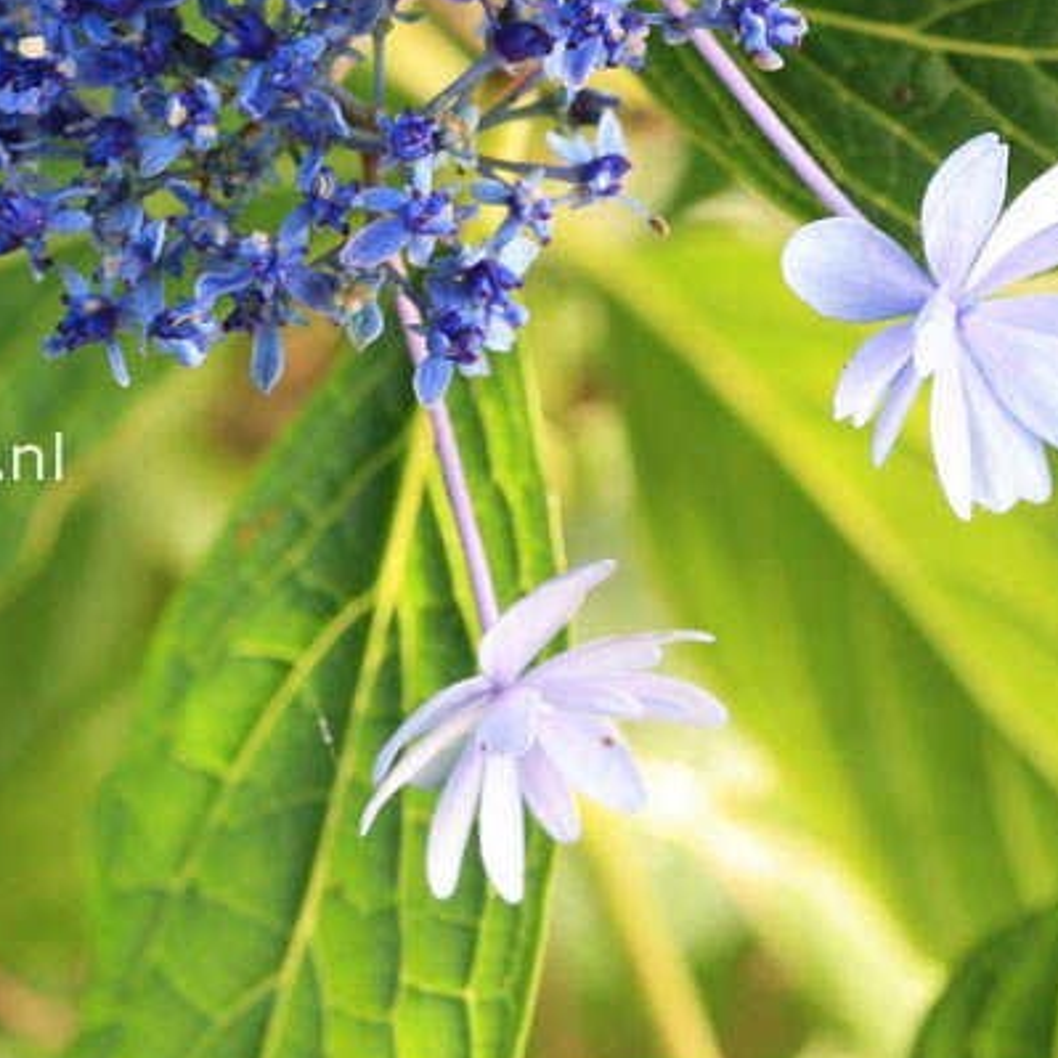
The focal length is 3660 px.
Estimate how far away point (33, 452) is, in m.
0.338
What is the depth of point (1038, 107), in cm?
28.0
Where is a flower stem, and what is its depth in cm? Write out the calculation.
Location: (452, 475)
Edges: (399, 293), (491, 627)
Span in pixels = sqrt((491 - 399)^2 + (627 - 293)^2) = 346 px
True span: about 2.6 cm
Depth = focal length * true span / span in pixels = 3660 * 2.6 / 346 = 27.5 cm
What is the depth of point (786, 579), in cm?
37.3
